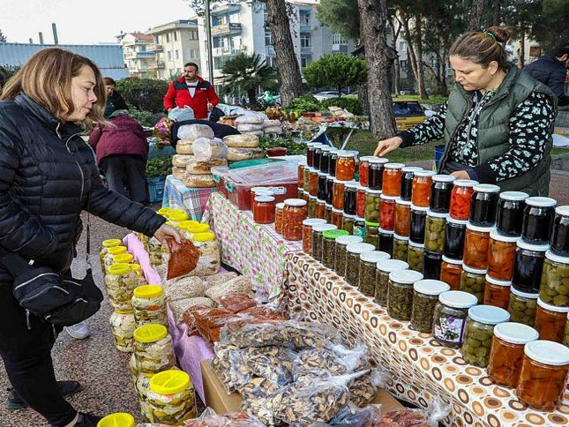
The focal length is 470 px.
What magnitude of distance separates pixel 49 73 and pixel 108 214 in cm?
72

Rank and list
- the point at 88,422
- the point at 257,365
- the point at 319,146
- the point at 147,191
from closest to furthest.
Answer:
the point at 257,365 < the point at 88,422 < the point at 319,146 < the point at 147,191

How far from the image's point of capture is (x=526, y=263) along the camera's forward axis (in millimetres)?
1369

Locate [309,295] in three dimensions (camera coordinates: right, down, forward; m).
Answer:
(0.12, 0.39, 2.25)

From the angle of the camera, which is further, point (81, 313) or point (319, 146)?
point (319, 146)

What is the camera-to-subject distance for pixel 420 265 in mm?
1808

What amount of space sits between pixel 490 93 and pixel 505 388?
149 centimetres

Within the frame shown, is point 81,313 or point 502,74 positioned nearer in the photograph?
point 81,313

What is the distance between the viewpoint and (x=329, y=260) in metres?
2.12

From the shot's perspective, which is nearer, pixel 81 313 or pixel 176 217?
pixel 81 313

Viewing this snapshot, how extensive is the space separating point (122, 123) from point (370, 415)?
4.87 m

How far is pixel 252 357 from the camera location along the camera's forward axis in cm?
170

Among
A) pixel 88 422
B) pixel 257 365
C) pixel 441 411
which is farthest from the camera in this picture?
pixel 88 422

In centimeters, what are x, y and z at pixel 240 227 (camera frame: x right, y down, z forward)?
(-30, 9, 320)

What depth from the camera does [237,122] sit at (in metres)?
6.00

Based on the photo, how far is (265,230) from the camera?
9.06ft

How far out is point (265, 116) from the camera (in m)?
6.62

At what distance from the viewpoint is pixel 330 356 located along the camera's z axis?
1.67 meters

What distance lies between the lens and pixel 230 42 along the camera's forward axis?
5362 centimetres

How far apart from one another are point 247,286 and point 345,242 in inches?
42.0

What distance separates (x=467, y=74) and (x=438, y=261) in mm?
1033

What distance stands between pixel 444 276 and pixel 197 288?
1.66 meters

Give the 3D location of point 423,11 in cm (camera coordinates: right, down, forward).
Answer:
(708, -1037, 2448)
